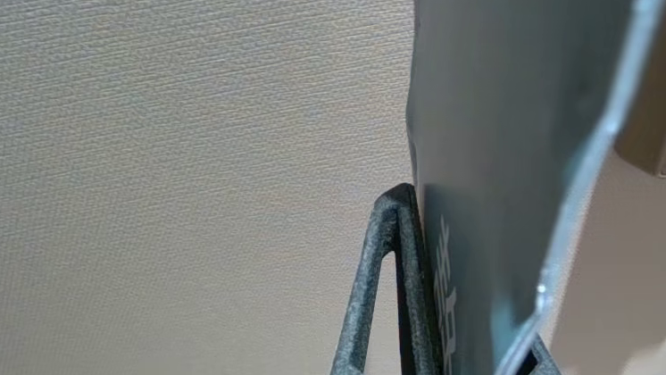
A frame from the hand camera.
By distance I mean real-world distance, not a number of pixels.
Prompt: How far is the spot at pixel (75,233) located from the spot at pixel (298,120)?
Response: 0.076 metres

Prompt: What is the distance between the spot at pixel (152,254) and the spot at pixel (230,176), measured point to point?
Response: 0.040 metres

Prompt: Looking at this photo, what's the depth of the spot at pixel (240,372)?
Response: 0.245 metres

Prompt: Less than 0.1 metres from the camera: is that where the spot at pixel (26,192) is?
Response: nope

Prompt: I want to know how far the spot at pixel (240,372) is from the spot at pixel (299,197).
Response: 0.098 metres

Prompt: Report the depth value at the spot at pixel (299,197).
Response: 0.188 metres

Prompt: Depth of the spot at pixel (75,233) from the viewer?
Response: 0.178 metres

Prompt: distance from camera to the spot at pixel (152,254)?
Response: 0.191 metres

